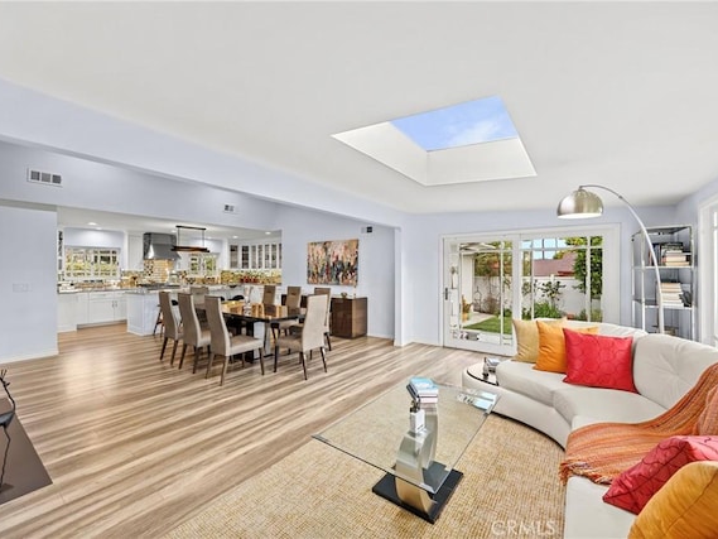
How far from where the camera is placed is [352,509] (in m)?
2.07

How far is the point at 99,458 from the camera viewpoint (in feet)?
8.27

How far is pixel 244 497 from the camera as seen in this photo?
2146 millimetres

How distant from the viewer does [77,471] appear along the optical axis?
236cm

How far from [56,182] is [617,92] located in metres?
6.63

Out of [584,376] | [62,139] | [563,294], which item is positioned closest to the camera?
[62,139]

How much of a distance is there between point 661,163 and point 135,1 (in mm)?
3997

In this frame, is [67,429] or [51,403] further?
[51,403]

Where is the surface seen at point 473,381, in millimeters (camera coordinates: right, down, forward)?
(1153, 1133, 3631)

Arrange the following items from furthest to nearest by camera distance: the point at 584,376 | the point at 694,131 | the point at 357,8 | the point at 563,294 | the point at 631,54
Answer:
the point at 563,294
the point at 584,376
the point at 694,131
the point at 631,54
the point at 357,8

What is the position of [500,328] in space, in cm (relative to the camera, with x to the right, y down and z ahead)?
(236, 100, 606)

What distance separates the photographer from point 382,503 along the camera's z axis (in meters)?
2.14

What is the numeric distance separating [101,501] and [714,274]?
5861 millimetres

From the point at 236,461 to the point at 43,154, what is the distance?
5317 mm

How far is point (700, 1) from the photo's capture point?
1347mm

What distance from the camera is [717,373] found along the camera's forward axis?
1979mm

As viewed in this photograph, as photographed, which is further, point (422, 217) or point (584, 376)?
point (422, 217)

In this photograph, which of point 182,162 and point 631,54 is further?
point 182,162

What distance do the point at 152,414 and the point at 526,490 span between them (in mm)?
3171

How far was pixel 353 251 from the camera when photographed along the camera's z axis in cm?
733

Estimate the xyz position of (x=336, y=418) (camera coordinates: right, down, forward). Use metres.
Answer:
(-0.21, 1.38, 3.28)

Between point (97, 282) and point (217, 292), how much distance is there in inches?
137

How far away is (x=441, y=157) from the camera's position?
4.16 m
